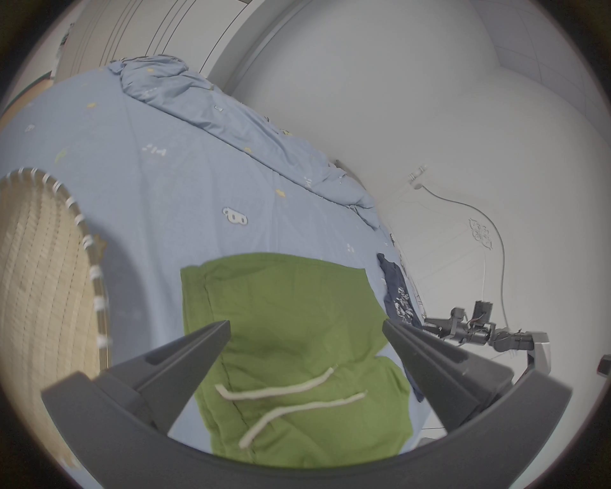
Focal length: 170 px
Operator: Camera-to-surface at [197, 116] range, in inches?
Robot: 13.3 in
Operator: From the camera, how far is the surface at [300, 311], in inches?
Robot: 10.2 in
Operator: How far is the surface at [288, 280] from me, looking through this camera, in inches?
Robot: 11.4 in
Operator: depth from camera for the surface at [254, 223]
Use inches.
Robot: 12.5 in
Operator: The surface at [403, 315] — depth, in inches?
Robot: 23.6 in
